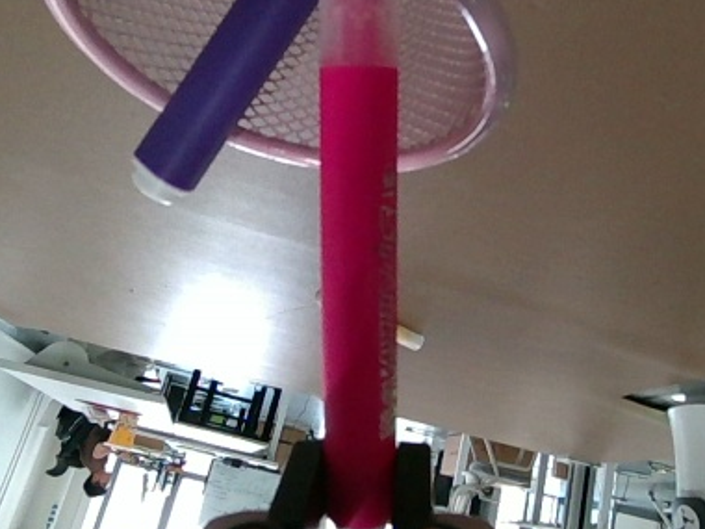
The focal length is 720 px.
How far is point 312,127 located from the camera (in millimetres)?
176

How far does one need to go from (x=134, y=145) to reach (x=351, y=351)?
34.8 cm

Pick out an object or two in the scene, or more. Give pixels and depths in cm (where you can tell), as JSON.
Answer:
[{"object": "holder", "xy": [446, 2]}, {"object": "purple pen", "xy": [234, 54], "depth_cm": 15.0}, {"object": "pink pen", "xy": [358, 277], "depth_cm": 13.1}]

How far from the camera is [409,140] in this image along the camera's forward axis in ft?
0.523

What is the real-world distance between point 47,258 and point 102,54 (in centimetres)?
68.7

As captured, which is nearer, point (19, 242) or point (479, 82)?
point (479, 82)

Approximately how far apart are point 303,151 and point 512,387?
2.371 ft

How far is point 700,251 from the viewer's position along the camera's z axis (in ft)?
1.292

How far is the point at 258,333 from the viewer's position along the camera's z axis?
0.889 metres

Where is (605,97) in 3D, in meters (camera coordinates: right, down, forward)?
(0.103, -0.068, 0.282)

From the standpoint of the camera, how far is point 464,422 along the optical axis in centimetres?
120.7

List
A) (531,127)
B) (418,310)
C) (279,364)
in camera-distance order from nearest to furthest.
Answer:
(531,127) < (418,310) < (279,364)

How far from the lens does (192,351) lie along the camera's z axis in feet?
3.752

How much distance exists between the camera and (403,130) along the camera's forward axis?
0.158 metres

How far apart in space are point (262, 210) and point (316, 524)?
0.366 metres

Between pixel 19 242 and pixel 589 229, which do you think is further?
pixel 19 242

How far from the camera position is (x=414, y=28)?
0.136 meters

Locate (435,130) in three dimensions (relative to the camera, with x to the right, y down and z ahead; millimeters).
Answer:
(18, -29, 154)
